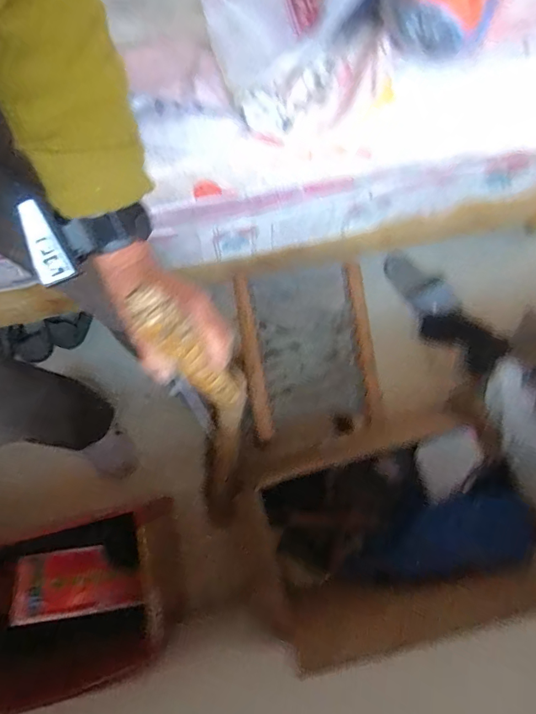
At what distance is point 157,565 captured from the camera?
1.016 metres

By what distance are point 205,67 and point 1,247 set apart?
35.3cm

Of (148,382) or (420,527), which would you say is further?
(148,382)

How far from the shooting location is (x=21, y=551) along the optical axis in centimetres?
83.3

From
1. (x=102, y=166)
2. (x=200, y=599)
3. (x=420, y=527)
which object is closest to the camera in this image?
(x=102, y=166)

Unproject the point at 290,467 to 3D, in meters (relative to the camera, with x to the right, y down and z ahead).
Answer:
(0.042, 0.201, 0.771)

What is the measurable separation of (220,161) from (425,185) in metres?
0.381

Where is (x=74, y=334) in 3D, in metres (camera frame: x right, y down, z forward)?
(-0.491, -0.058, 1.075)

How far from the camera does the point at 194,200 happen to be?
665mm

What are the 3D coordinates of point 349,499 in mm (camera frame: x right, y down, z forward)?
(171, 297, 883)

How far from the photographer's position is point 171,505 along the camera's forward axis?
3.237 feet

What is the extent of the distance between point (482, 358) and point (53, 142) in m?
1.012

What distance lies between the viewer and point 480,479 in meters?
0.751

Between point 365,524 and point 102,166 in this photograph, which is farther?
point 365,524

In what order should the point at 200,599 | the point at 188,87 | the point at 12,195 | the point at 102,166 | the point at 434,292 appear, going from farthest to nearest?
the point at 434,292, the point at 200,599, the point at 188,87, the point at 12,195, the point at 102,166

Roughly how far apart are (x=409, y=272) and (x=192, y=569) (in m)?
0.936

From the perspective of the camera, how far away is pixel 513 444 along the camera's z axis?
0.719m

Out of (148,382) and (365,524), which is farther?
(148,382)

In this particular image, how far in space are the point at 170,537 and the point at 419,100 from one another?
107.6 cm

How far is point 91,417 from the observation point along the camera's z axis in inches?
36.16

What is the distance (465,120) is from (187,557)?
1.063 m

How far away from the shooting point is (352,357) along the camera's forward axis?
2.574ft

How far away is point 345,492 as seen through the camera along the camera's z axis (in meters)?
0.891
